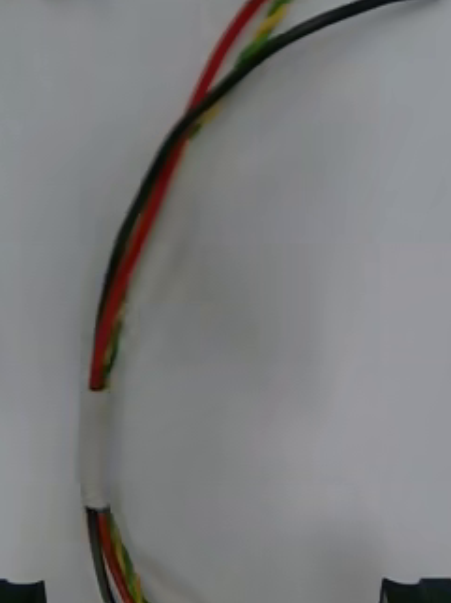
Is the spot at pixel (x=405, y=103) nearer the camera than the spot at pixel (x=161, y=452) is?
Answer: yes
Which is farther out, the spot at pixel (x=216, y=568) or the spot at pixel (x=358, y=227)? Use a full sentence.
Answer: In this photo, of the spot at pixel (x=216, y=568) and the spot at pixel (x=358, y=227), the more distant one is the spot at pixel (x=216, y=568).
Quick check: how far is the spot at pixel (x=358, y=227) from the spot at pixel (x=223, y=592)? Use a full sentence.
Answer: distance from the spot at pixel (x=358, y=227) to the spot at pixel (x=223, y=592) is roughly 77 mm
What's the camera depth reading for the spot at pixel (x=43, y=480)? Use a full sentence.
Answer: The spot at pixel (x=43, y=480) lies at roughly 140 mm from the camera.
